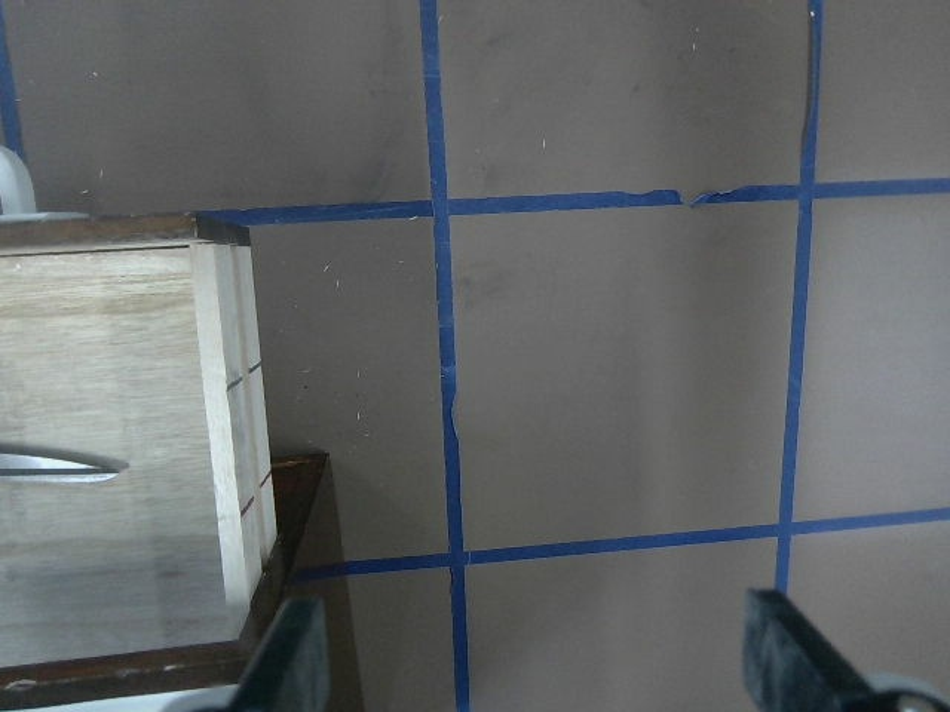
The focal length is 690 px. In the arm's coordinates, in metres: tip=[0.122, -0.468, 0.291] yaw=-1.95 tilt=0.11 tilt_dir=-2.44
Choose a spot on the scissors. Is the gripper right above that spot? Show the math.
Scissors: at (18, 467)
Spot straight below the gripper: (454, 377)
Gap right in the picture ≈ -0.207 m
Gap up in the picture ≈ -0.011 m
Picture right, in the arm's axes = (cos(yaw), sin(yaw)) = (cos(-1.95), sin(-1.95)) = (-0.370, -0.929)
Picture up, in the arm's axes = (-sin(yaw), cos(yaw)) = (0.929, -0.370)
Move = gap right * picture right + gap up * picture up = -0.207 * (-0.370, -0.929) + (-0.011) * (0.929, -0.370) = (0.066, 0.196) m
Goal = tip + move = (0.122, -0.468) + (0.066, 0.196) = (0.188, -0.272) m
Distance to move = sqrt(0.066^2 + 0.196^2) = 0.207 m
Lined up (within 0.02 m)? 0.207 >= 0.02, so no
